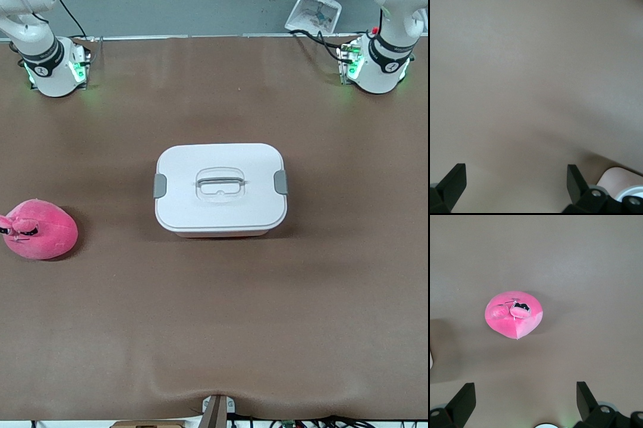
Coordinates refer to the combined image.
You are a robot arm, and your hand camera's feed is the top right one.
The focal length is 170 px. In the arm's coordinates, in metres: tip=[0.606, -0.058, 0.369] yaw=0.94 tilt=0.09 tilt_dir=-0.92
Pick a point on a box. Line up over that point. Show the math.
Box: at (632, 186)
Spot straight below the gripper: (526, 107)
Offset right in the picture ≈ 0.259 m
Offset up in the picture ≈ -0.179 m
Picture right, in the arm's axes = (cos(yaw), sin(yaw)) = (cos(0.94), sin(0.94)) = (0.590, 0.808)
Picture up, in the arm's axes = (-sin(yaw), cos(yaw)) = (-0.808, 0.590)
Move = offset right × picture right + offset up × picture up = 0.259 × (0.590, 0.808) + (-0.179) × (-0.808, 0.590) = (0.297, 0.104) m
Target = tip + move = (0.606, -0.058) + (0.297, 0.104) = (0.903, 0.046) m
Distance to move = √(0.297² + 0.104²) = 0.315 m
Lined up to begin with (within 0.02 m)? 0.315 ≥ 0.02, so no
